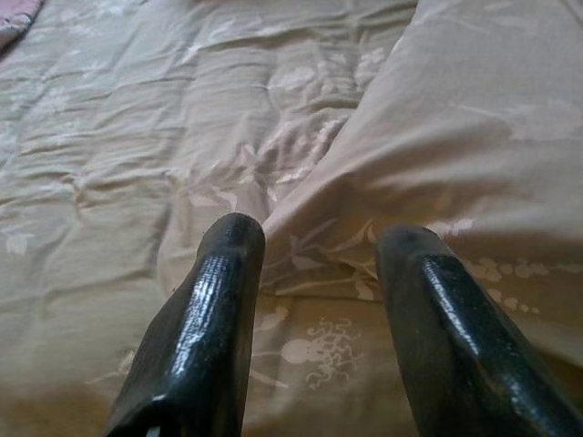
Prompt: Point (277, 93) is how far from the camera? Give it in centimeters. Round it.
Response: Looks like 56cm.

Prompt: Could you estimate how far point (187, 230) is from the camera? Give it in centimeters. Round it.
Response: It's 42cm away.

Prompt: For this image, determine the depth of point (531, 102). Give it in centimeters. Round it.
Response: Roughly 31cm from the viewpoint.

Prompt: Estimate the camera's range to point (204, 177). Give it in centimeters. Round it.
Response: 47cm from the camera.

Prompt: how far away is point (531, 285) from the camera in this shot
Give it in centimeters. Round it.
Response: About 26cm from the camera.

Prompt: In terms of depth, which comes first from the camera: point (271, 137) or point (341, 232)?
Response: Point (341, 232), it seems.

